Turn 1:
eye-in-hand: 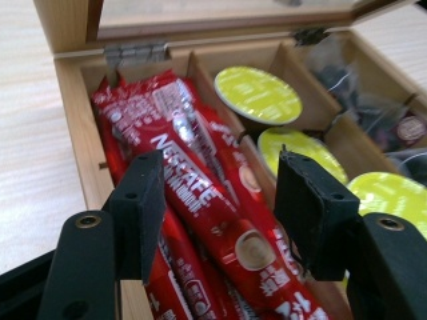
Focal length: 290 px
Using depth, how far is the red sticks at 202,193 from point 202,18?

about 11.6 cm

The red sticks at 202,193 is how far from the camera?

about 11.7 cm

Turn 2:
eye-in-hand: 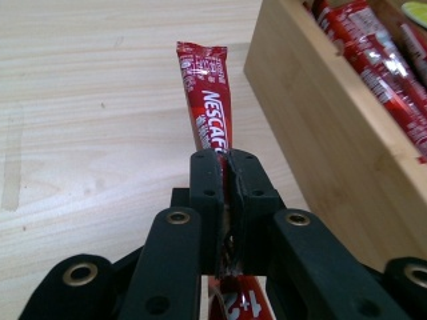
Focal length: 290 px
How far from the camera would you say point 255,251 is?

about 7.9 cm

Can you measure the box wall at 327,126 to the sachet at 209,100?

about 7.3 cm

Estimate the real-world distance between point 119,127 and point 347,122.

about 14.6 cm

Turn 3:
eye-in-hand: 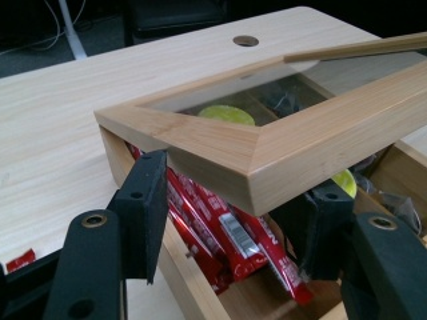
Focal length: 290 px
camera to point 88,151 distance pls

about 33.4 cm

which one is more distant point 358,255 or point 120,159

point 120,159

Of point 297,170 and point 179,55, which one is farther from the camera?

point 179,55

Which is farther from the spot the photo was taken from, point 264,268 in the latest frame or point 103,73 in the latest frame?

point 103,73 in the latest frame

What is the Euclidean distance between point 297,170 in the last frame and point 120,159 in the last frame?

about 17.8 cm

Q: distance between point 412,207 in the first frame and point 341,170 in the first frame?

about 3.7 cm

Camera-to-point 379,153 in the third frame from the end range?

about 16.1 cm

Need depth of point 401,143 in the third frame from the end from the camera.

about 19.7 cm

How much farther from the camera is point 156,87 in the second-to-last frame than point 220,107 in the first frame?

7.2 cm

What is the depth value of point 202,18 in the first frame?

about 17.6 cm

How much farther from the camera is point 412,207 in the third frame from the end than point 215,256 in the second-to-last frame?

5.6 cm

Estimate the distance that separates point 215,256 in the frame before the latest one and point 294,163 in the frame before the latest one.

about 13.3 cm

